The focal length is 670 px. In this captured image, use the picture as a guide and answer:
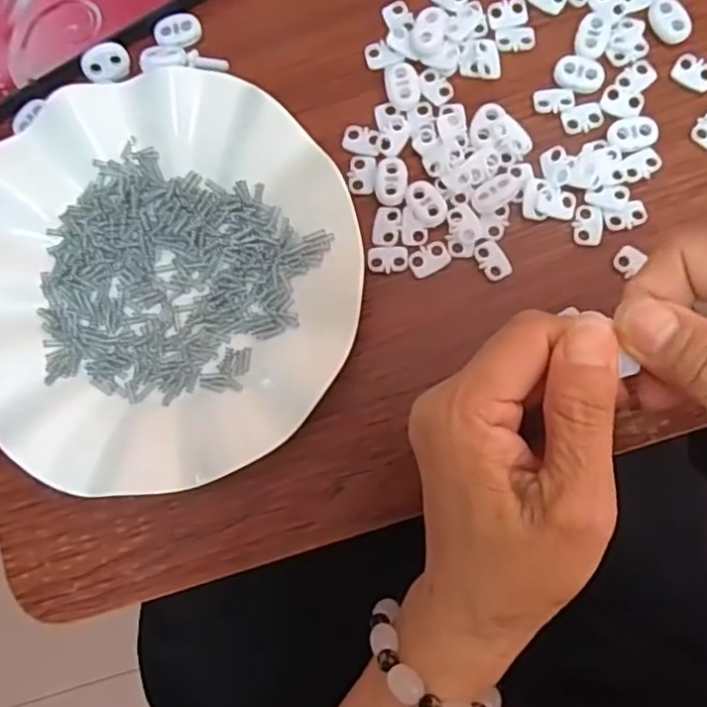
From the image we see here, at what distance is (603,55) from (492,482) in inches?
8.86

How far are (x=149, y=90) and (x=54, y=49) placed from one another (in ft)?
0.20

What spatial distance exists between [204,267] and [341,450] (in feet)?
0.35

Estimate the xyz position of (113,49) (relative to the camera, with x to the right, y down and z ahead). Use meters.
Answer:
(-0.116, -0.147, 0.335)

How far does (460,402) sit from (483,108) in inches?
6.74

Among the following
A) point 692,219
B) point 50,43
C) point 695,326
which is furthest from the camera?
point 50,43

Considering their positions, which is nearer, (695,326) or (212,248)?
(695,326)

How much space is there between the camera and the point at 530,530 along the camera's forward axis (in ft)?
0.66

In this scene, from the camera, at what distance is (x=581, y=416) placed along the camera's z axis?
199 millimetres

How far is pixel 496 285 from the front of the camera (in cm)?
30.9

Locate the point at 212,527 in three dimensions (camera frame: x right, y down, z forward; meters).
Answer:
(-0.064, 0.079, 0.301)

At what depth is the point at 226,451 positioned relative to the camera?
0.934 ft

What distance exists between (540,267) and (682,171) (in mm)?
78

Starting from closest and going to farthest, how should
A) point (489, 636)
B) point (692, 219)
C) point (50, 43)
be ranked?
1. point (489, 636)
2. point (692, 219)
3. point (50, 43)

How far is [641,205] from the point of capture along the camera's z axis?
1.007ft

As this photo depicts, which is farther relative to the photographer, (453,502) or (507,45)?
(507,45)

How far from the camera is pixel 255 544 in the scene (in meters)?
0.30

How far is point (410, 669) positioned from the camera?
0.755 ft

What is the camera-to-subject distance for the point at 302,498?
0.976ft

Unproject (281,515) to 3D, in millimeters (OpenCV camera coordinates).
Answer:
(-32, 73, 299)

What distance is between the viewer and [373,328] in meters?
0.31

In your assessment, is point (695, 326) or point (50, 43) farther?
point (50, 43)

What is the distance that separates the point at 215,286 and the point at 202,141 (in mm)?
69
